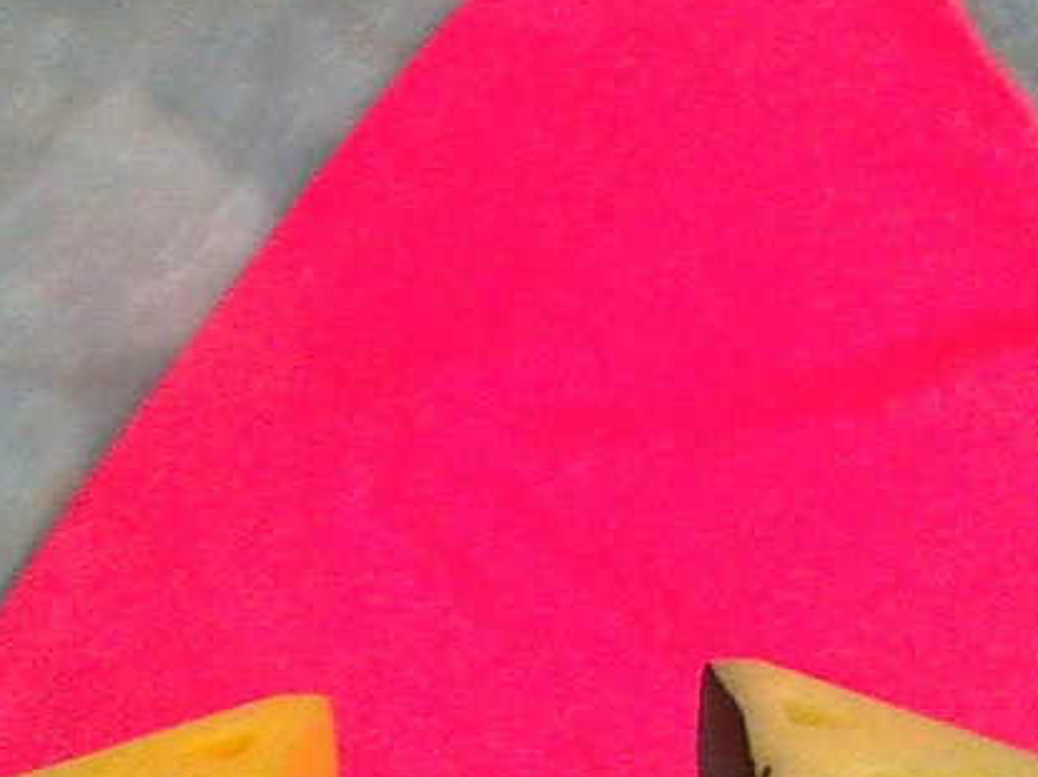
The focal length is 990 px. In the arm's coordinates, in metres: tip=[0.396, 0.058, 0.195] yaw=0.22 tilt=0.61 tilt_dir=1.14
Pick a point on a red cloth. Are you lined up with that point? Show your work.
Red cloth: at (700, 324)
Spot straight below the gripper: (253, 500)
Error right in the image ≈ 0.140 m
Error up in the image ≈ 0.049 m
Image right, in the arm's axes = (cos(yaw), sin(yaw)) = (cos(0.22), sin(0.22)) = (0.976, 0.218)
Image up, in the arm's axes = (-sin(yaw), cos(yaw)) = (-0.218, 0.976)
Move = error right × image right + error up × image up = 0.140 × (0.976, 0.218) + 0.049 × (-0.218, 0.976) = (0.126, 0.078) m
New position = tip + move = (0.396, 0.058) + (0.126, 0.078) = (0.522, 0.136) m
Distance to move = √(0.126² + 0.078²) = 0.148 m
Lined up (within 0.02 m)? 0.148 ≥ 0.02, so no
